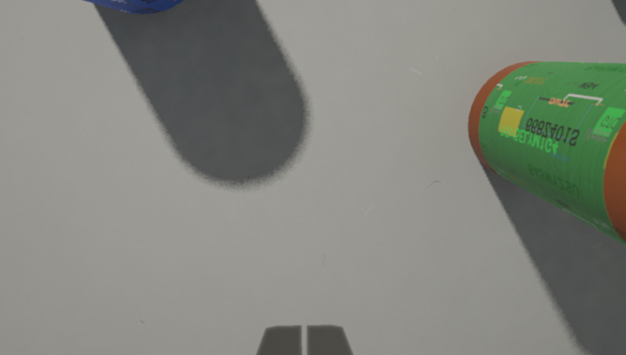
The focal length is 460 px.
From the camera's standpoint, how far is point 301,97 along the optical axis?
25.2cm

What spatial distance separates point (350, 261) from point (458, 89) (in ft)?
0.390

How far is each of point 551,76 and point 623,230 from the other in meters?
0.082

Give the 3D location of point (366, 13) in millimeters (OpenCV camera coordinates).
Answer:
(28, -88, 242)

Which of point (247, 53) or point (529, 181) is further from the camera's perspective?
point (247, 53)

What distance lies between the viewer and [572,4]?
0.815 feet

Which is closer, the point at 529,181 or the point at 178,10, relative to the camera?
the point at 529,181

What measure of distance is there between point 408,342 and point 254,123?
0.171m

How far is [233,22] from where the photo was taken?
23.9 centimetres

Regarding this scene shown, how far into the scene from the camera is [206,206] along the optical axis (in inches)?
10.42

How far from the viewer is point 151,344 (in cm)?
28.6

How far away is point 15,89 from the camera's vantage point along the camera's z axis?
241 mm

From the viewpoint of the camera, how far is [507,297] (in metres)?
0.293

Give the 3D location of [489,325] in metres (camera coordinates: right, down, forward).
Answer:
(0.114, 0.095, 0.298)

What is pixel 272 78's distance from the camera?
248 mm

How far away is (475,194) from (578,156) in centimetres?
11.0
